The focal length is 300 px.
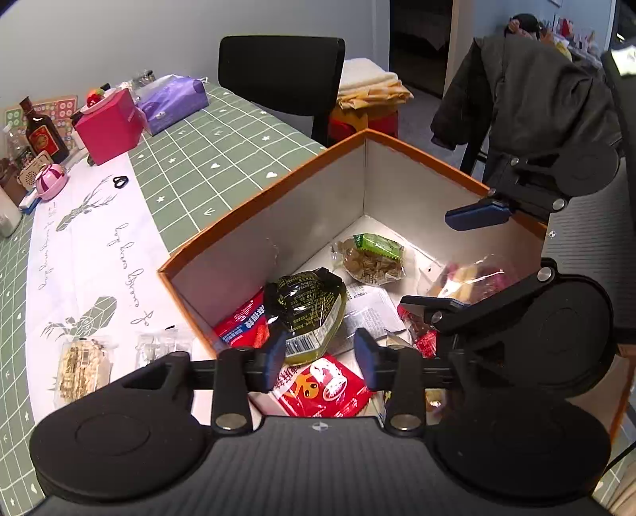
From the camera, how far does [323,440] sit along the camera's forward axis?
0.180ft

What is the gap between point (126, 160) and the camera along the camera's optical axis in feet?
1.612

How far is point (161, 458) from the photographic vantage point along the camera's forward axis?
0.044 m

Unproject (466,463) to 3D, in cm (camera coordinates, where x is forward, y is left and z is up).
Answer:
(4.3, -2.9, -3.9)

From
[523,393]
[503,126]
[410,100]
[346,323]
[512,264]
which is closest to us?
[523,393]

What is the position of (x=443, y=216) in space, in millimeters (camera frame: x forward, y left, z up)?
(248, -112, 44)

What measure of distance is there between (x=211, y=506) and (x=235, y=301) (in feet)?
0.749

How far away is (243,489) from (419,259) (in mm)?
287

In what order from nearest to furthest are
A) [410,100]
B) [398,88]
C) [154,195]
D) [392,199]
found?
[392,199] < [154,195] < [398,88] < [410,100]

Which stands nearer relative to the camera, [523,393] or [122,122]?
[523,393]

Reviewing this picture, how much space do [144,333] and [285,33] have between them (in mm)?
1052

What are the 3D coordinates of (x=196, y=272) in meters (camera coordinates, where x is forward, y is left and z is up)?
(0.200, 0.088, -0.005)

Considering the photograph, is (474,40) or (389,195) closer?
(389,195)

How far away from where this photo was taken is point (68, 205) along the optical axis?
1.446 feet

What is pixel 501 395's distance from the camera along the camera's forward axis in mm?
61

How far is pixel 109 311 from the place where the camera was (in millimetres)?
293

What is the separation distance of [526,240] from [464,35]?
219.8cm

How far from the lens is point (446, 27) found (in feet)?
6.724

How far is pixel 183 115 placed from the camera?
21.65 inches

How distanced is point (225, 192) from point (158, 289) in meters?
0.163

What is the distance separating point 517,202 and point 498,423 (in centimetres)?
13.2

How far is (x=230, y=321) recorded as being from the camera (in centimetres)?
25.8

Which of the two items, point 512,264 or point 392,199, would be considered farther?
point 392,199
